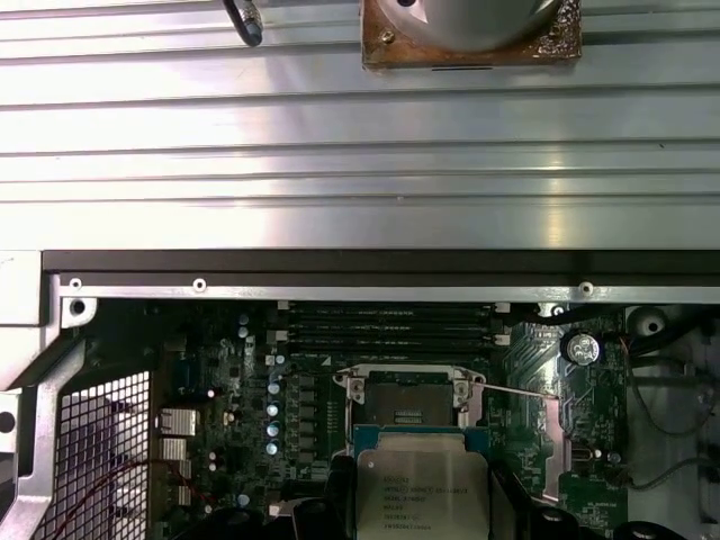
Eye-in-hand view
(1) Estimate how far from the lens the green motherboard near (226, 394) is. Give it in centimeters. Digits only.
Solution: 31.1
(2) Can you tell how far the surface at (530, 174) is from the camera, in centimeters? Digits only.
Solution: 32.1
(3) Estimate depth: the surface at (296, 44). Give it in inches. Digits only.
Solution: 13.4
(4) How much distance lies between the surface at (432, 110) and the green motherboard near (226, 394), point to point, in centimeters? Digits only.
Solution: 25.4
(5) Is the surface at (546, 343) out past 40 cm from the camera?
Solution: Nope
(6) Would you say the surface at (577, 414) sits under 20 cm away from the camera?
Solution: Nope
